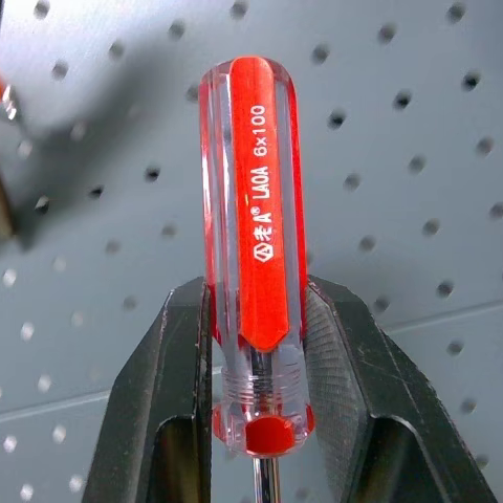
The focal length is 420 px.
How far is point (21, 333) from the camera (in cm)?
19.0
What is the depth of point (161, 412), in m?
0.061
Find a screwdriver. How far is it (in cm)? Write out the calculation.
Position in the image: (253, 198)
Endpoints: (207, 281), (306, 277)
Apparent size = sqrt((306 - 207)^2 + (281 - 277)^2) = 99 px
Actual size ≈ 2.2 cm
Depth = focal length * actual size / apparent size = 420 * 2.2 / 99 = 9.3 cm
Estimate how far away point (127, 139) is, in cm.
17.3
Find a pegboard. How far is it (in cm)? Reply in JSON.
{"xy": [424, 96], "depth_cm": 16.9}
